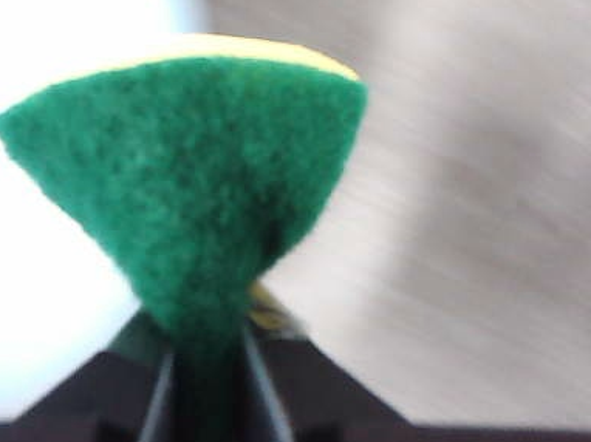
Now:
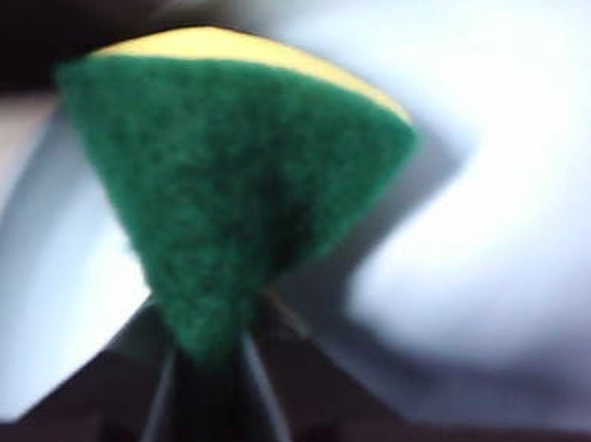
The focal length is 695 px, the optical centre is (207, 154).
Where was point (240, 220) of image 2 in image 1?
moved
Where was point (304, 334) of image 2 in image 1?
on the gripper
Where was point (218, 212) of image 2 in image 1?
moved
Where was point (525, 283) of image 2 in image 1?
hidden
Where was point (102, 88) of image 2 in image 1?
moved
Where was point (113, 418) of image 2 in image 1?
on the gripper
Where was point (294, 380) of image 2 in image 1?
on the gripper
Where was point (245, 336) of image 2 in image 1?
on the gripper
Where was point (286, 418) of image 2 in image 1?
on the gripper
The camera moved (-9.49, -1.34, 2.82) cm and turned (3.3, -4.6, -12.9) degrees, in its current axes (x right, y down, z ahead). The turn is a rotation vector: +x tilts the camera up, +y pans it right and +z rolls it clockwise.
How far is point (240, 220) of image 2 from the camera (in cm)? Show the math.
Match in image 1: it moved, so can't triangulate
Depth ≈ 11.3 cm
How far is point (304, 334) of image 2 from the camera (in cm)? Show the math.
Match in image 1: it moves with the camera, so can't triangulate
Depth ≈ 10.4 cm
